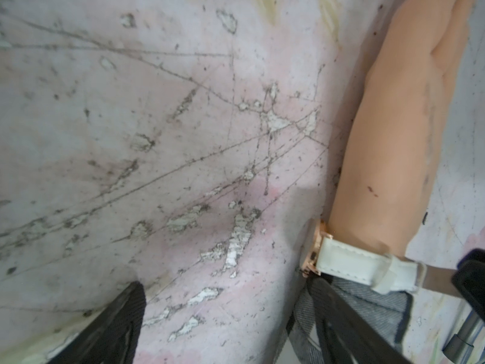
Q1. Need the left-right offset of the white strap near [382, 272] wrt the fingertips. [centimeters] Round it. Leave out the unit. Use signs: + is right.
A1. +8

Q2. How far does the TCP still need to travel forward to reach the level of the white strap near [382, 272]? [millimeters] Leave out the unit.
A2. 14

